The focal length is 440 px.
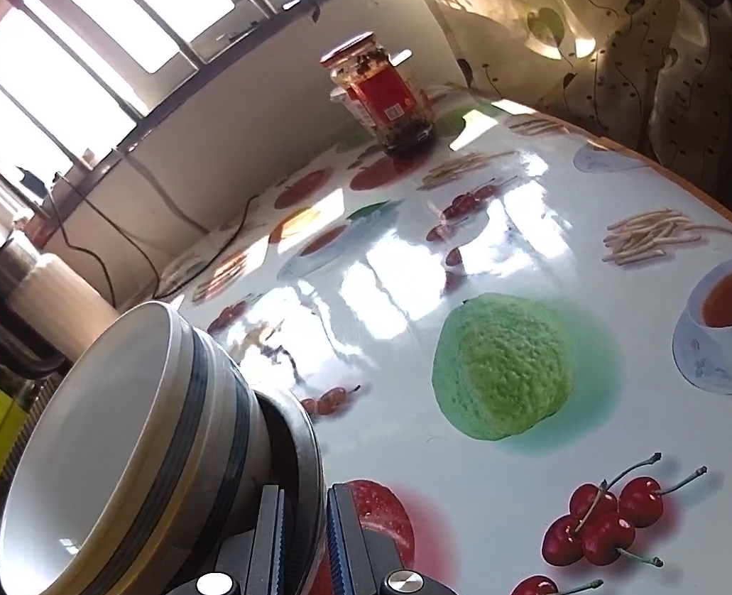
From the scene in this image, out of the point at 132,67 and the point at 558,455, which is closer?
the point at 558,455

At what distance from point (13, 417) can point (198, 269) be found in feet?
1.360

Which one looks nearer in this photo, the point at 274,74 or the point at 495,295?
the point at 495,295

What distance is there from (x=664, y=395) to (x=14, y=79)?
94.6cm

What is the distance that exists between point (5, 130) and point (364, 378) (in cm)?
83.2

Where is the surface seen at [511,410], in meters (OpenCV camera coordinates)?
(0.065, 0.046, 0.179)

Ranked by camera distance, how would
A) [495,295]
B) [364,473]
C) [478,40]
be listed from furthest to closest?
[478,40] > [495,295] > [364,473]

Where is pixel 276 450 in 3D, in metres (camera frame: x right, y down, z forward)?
(-0.026, 0.045, 0.122)

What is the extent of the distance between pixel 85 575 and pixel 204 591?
36 mm

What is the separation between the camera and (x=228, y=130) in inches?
25.69

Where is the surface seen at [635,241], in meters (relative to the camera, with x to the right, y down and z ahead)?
(0.147, -0.037, 0.205)

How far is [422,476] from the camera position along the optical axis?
178 millimetres

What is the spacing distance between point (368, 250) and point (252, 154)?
428mm

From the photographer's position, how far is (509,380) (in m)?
0.191

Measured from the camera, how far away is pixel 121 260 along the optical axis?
734mm

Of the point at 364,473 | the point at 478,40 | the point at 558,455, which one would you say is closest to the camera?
the point at 558,455

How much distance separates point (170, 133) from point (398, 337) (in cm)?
59.1

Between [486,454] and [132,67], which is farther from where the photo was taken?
[132,67]

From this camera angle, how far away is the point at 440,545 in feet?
0.490

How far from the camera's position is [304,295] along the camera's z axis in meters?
0.351

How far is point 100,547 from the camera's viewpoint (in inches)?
2.76

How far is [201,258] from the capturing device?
614mm

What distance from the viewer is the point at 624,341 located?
0.171 meters
